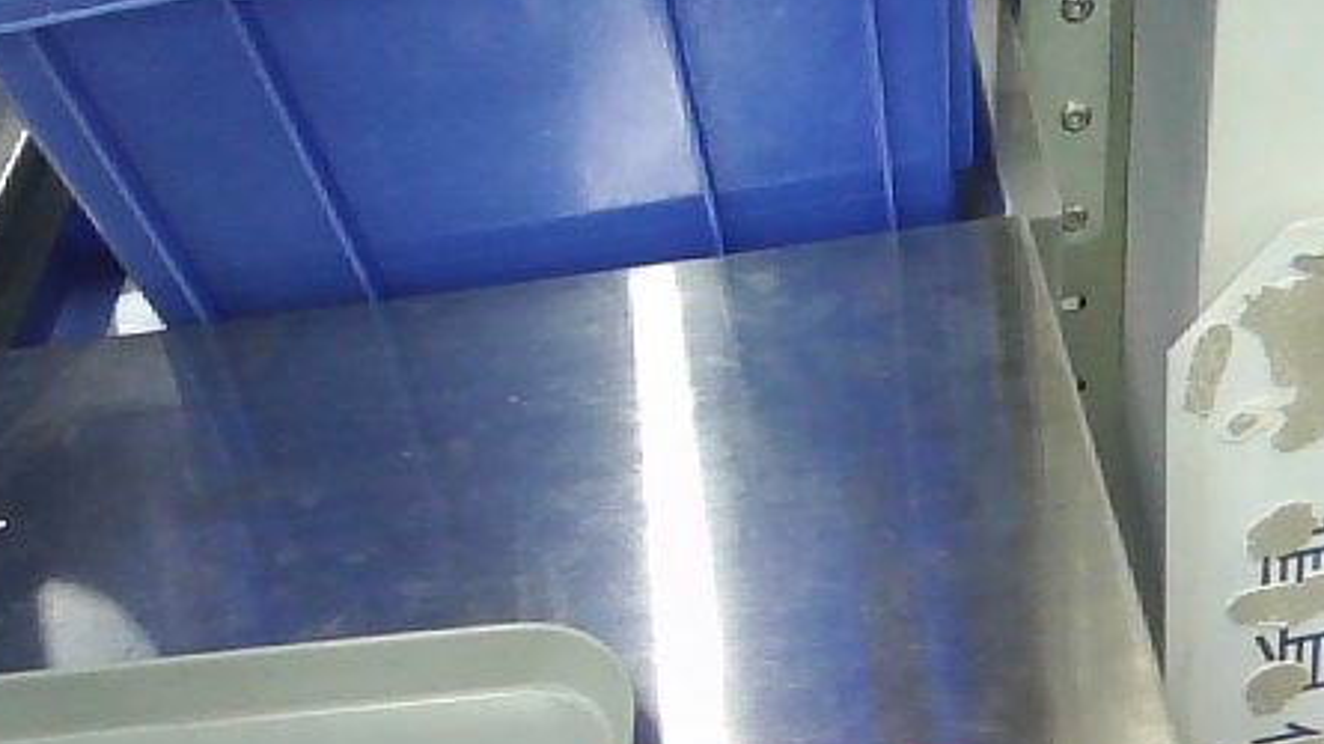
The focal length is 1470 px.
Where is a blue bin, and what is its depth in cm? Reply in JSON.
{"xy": [423, 87], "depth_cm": 49.7}
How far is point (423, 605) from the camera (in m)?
0.413
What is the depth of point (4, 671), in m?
0.421
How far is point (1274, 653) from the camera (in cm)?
91.6
